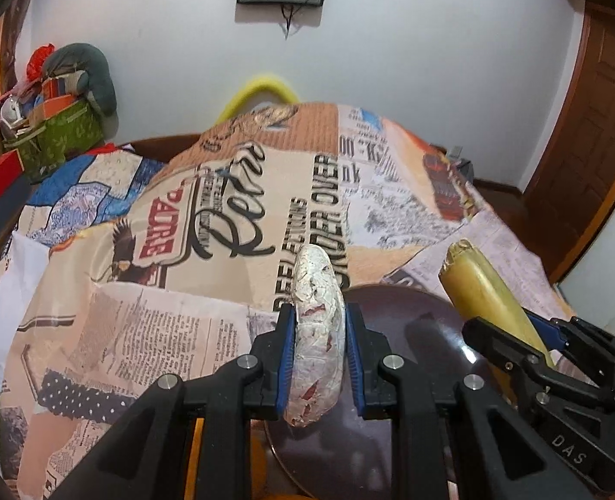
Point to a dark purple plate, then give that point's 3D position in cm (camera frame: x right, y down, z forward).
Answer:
(425, 341), at (9.9, 7.8, 19.9)

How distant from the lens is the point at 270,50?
1.018 m

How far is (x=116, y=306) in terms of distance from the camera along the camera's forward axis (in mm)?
188

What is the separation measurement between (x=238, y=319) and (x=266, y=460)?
0.110 metres

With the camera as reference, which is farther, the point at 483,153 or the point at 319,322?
the point at 483,153

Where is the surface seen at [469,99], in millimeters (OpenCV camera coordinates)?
(998, -943, 1228)

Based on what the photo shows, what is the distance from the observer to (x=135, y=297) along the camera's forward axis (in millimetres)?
195

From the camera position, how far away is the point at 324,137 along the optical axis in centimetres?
47.6

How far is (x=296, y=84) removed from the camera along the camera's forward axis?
3.835 ft

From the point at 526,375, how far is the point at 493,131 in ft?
6.510

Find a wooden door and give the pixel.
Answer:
(602, 139)

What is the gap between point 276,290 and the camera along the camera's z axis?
0.231 m

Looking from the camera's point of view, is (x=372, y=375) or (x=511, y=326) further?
(x=511, y=326)

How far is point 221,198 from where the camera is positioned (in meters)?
0.351

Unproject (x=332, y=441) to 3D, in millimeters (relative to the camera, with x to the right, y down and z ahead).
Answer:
(15, 129, 144)

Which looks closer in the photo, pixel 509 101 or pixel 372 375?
pixel 372 375

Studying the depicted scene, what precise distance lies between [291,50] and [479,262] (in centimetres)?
134.6

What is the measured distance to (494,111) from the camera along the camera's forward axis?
1275mm

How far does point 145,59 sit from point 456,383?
5.247 ft

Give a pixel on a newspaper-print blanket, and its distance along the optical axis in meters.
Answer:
(192,268), 0.231 meters
